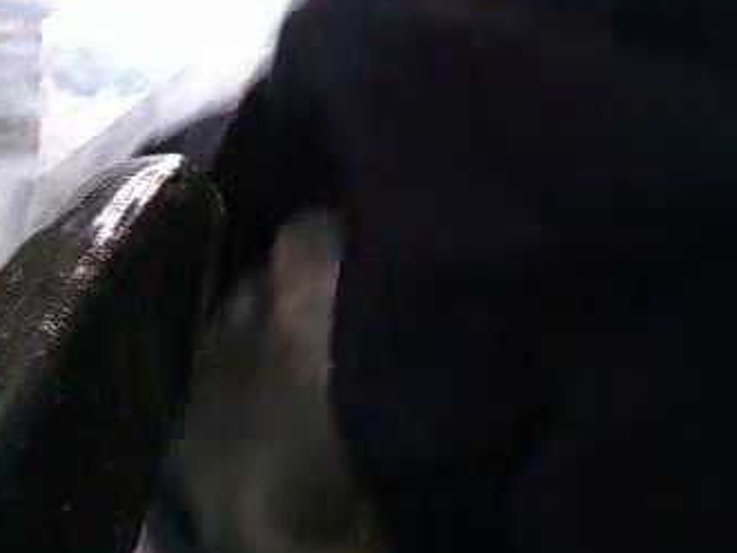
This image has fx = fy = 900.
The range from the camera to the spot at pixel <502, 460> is 98 millimeters.
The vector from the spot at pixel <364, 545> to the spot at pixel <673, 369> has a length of 40 millimeters.
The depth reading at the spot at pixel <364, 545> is 105 millimeters.
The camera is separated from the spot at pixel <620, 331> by 93 millimeters.
